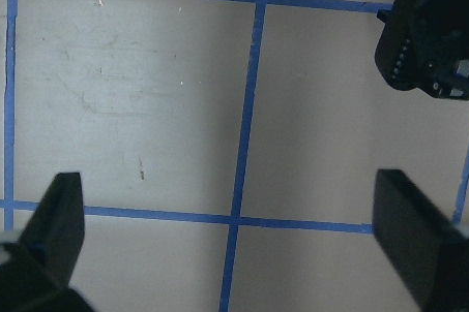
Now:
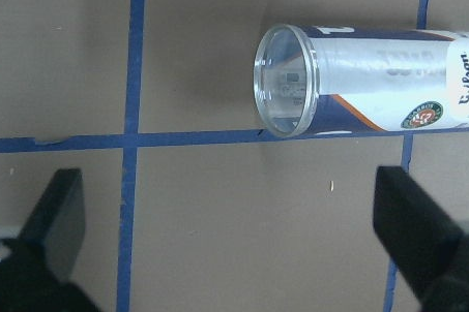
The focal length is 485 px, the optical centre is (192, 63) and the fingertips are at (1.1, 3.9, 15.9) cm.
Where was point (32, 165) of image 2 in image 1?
[193, 7]
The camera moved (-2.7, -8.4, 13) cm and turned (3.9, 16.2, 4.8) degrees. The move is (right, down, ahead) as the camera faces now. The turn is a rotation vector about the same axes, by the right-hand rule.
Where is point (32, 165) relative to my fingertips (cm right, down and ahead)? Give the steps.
Same point in image 1: (193, 7)
Lens distortion: small
Without the rotation = (193, 7) rotated by (-3.9, -16.2, -4.8) degrees = (49, 45)
Parallax in y = 45 - 165 = -120 px
Pixels from centre = 45 - 63 = -18 px
Depth = (focal length * move down - pixels from centre * move ahead) / parallax = (485 * (-8.4) - (-18) * 13) / (-120) = (-4074 - (-234)) / (-120) = -3840 / (-120) = 32.0 cm
Right of the camera = (x - centre x) * depth / focal length = (32 - 192) * 32.0 / 485 = -10.6 cm
Down from the camera = (y - centre y) * depth / focal length = (165 - 63) * 32.0 / 485 = 6.7 cm
From the fingertips = (right, down, depth) - fingertips = (-10.6, 6.7, 32.0) - (1.1, 3.9, 15.9) = (-11.7, 2.8, 16.1) cm
Between the fingers? no
